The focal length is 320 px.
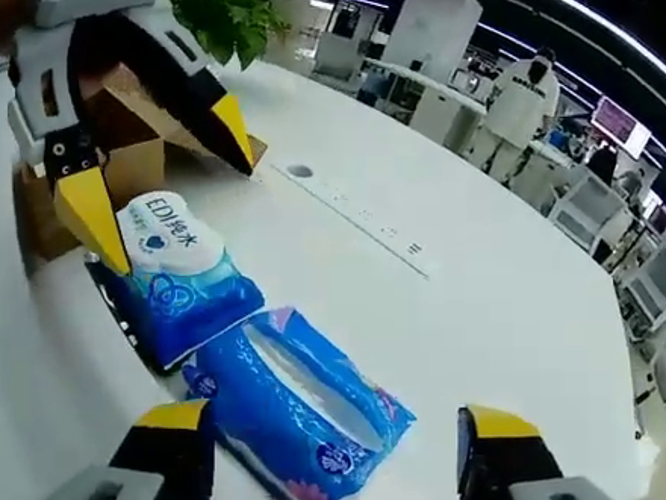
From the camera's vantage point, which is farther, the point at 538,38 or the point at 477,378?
the point at 538,38

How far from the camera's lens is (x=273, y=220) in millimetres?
377

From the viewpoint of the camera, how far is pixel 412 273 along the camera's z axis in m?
0.380

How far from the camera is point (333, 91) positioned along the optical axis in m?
1.030

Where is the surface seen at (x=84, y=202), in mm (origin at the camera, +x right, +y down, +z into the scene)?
(-98, -19, 96)

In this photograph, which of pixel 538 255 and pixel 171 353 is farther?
pixel 538 255

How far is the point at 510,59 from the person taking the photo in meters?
4.829

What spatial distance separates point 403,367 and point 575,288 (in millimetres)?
496

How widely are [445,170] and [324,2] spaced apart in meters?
6.558

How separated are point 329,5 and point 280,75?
19.531 ft

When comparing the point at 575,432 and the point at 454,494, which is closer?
the point at 454,494

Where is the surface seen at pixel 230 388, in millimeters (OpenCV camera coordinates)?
(-60, 81, 168)

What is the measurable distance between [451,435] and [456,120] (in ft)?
10.267

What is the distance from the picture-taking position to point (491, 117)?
2249 mm

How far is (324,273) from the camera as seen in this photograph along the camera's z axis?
0.336m

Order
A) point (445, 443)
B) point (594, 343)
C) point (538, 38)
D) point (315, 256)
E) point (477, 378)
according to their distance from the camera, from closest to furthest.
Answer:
point (445, 443) → point (477, 378) → point (315, 256) → point (594, 343) → point (538, 38)

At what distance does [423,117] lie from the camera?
290.5 cm

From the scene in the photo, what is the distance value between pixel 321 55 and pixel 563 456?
399.5 cm

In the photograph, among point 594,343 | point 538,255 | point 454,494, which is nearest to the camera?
point 454,494

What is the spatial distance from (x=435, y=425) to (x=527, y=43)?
6920 mm

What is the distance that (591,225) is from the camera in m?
1.777

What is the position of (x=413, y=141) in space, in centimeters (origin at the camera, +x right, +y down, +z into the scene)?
(22.4, -30.1, 83.1)

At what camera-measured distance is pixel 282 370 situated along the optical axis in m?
0.179
